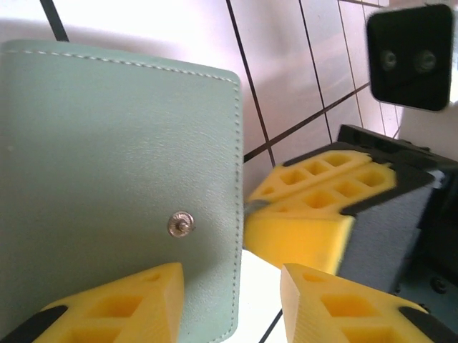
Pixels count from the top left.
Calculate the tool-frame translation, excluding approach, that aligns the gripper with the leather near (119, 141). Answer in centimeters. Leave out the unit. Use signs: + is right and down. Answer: (-3.2, -4.5)
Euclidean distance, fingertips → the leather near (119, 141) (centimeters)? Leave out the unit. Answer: 5.5
